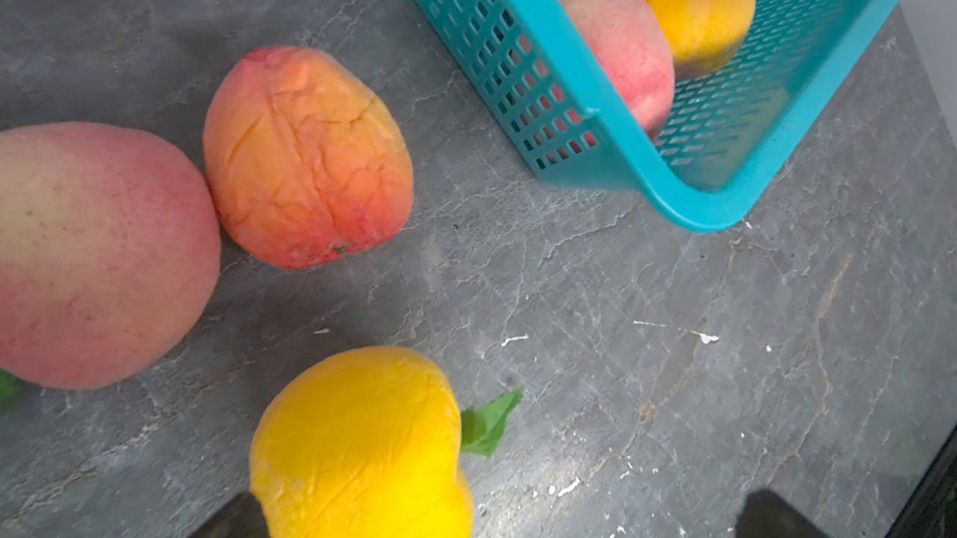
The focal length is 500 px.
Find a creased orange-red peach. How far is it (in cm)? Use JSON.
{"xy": [306, 147], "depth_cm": 15.6}
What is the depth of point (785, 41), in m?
0.267
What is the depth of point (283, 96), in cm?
15.9
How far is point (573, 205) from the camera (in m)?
0.277
